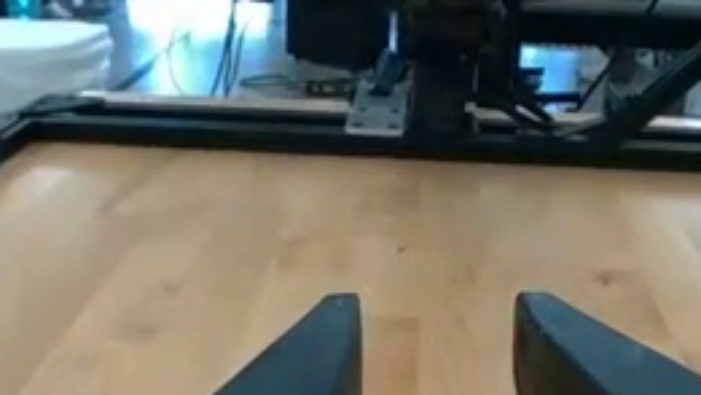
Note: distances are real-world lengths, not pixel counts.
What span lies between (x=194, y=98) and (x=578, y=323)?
80.4cm

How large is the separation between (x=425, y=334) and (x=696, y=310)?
165mm

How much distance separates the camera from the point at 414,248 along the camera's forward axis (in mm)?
586

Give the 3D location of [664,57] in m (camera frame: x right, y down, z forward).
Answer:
(0.438, -0.195, 1.207)

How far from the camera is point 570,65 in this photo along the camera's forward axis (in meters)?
1.263

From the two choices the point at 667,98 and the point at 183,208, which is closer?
the point at 183,208

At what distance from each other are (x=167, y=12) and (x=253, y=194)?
182.73 inches

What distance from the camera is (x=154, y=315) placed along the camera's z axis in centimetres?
49.5

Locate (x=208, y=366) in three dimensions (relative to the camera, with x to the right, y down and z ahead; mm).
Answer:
(-72, 86, 444)

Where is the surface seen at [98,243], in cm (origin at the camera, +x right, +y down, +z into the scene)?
(-17.0, 3.1, 58.6)

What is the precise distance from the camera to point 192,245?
1.919ft

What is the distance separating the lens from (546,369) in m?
0.092

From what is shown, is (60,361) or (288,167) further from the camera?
(288,167)

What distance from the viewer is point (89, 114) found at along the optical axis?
0.825 meters

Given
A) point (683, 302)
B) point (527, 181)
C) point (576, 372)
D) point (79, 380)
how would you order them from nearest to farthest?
point (576, 372) < point (79, 380) < point (683, 302) < point (527, 181)

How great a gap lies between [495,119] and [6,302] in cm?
46.0

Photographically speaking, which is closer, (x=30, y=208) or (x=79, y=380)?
(x=79, y=380)

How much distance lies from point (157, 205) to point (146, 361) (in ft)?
0.728

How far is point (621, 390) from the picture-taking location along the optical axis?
7.6 cm

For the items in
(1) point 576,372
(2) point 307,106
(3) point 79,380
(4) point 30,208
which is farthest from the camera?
(2) point 307,106

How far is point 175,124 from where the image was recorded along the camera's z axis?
0.795 metres

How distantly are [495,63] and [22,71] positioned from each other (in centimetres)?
190.8

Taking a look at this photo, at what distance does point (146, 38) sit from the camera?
452.2 centimetres
